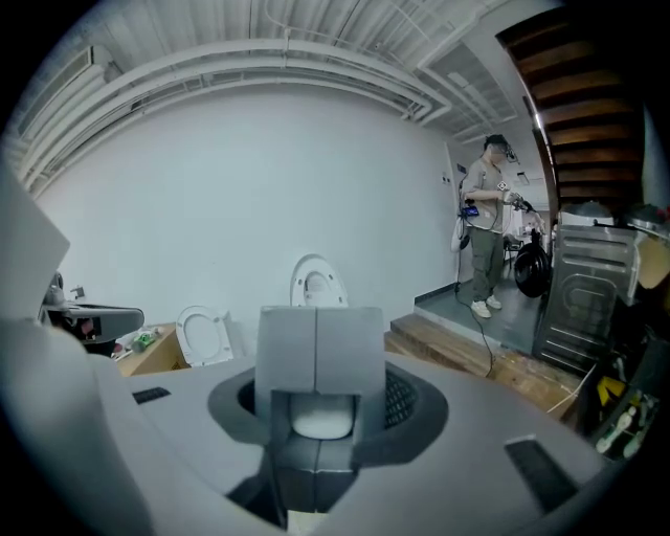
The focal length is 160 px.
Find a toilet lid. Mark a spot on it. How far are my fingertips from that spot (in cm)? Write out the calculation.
Where the fingertips would meet: pixel (321, 345), depth ≈ 10.7 cm
Toilet lid: pixel (317, 285), depth ≈ 117.7 cm
Ahead = object depth − fingertip depth = 117.7 − 10.7 = 107.0 cm
Right of the fingertips ≈ -9.6 cm
Down from the fingertips ≈ 5.8 cm
Total distance = √(ahead² + right² + down²) = √(107.0² + (-9.6)² + 5.8²) = 107.6 cm
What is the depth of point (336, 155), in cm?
120.0
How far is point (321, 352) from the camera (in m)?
0.07
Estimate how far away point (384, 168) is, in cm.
137.3
